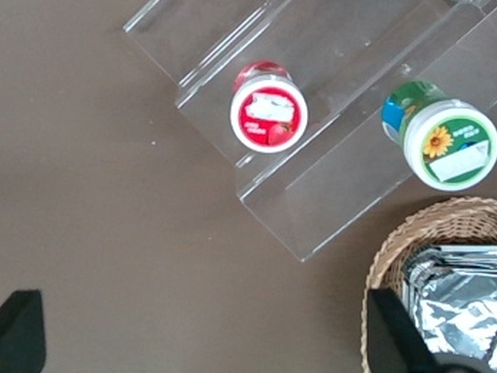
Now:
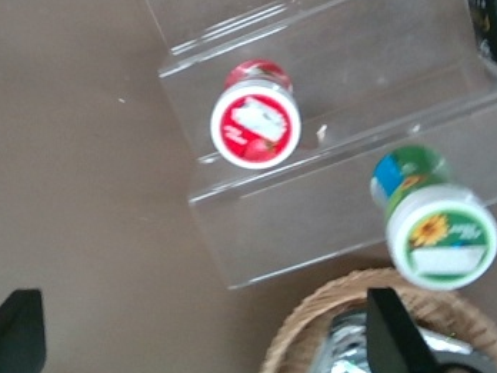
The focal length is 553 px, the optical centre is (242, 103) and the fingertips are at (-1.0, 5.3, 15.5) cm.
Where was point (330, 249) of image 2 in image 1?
[372, 196]
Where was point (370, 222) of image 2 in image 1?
[397, 160]
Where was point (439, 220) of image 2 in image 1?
[441, 131]
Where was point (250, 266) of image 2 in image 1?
[311, 236]
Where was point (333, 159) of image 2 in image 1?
[345, 119]
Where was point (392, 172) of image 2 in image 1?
[394, 110]
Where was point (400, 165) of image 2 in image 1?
[399, 101]
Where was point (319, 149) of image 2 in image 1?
[330, 115]
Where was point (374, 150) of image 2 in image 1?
[377, 99]
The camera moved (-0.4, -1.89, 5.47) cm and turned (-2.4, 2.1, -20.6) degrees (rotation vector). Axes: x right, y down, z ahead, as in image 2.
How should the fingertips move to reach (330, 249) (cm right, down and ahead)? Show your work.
In image 1: (372, 196)
Lens distortion: small
Corrected for the turn = (372, 196) rotated by (2.4, -2.1, 20.6) degrees = (314, 208)
Parallax in y = 208 − 249 = -41 px
Pixels from centre = 208 − 103 = 105 px
Depth = (focal length × move down − pixels from centre × move ahead) / parallax = (553 × (-1.89) − 105 × 5.47) / (-41) = (-1045.17 − 574.35) / (-41) = -1619.52 / (-41) = 39.5 cm
Right of the camera = (x − centre x) × depth / focal length = (330 − 242) × 39.5 / 553 = 6.3 cm
Down from the camera = (y − centre y) × depth / focal length = (249 − 103) × 39.5 / 553 = 10.4 cm
From the fingertips = (right, down, depth) − fingertips = (6.3, 10.4, 39.5) − (-1.0, 5.3, 15.5) = (7.3, 5.1, 24.0) cm
Between the fingers? no
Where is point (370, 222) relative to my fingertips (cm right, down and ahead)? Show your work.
In image 1: (397, 160)
Lens distortion: small
Corrected for the turn = (397, 160) rotated by (2.4, -2.1, 20.6) degrees = (350, 183)
Parallax in y = 183 − 222 = -39 px
Pixels from centre = 183 − 103 = 80 px
Depth = (focal length × move down − pixels from centre × move ahead) / parallax = (553 × (-1.89) − 80 × 5.47) / (-39) = (-1045.17 − 437.6) / (-39) = -1482.77 / (-39) = 38.0 cm
Right of the camera = (x − centre x) × depth / focal length = (370 − 242) × 38.0 / 553 = 8.8 cm
Down from the camera = (y − centre y) × depth / focal length = (222 − 103) × 38.0 / 553 = 8.2 cm
From the fingertips = (right, down, depth) − fingertips = (8.8, 8.2, 38.0) − (-1.0, 5.3, 15.5) = (9.8, 2.9, 22.5) cm
Between the fingers? no
